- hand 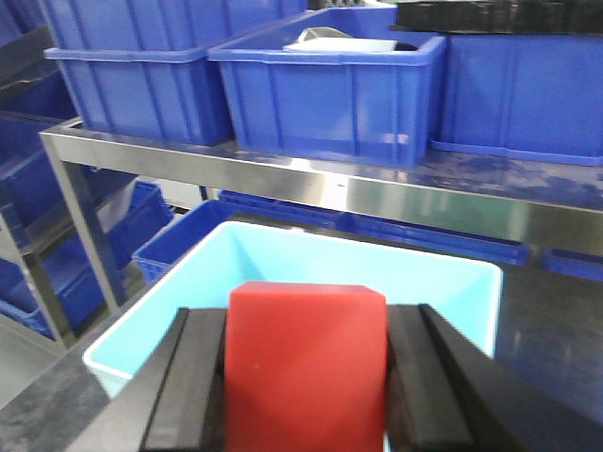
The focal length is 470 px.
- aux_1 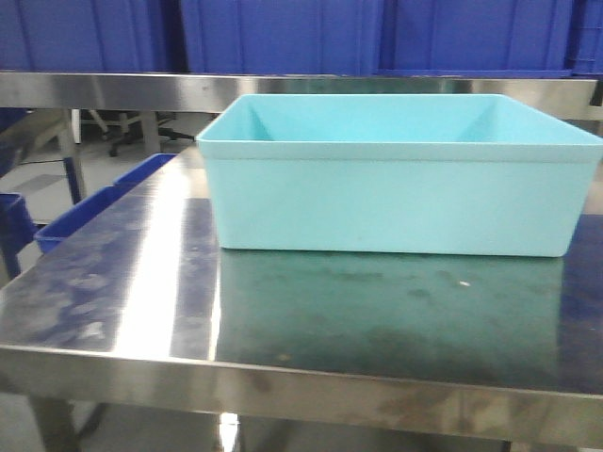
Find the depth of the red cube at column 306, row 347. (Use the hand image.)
9.9 cm
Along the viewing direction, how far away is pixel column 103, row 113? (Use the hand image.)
90.8 cm
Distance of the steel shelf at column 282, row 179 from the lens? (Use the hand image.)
72.1 cm
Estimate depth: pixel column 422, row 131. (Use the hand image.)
68.0 cm
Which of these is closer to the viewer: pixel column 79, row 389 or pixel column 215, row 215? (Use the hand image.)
Pixel column 79, row 389
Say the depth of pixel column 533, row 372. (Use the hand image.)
46.8 cm
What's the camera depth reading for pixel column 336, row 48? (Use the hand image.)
67.2 cm
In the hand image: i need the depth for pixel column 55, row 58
87.8 cm
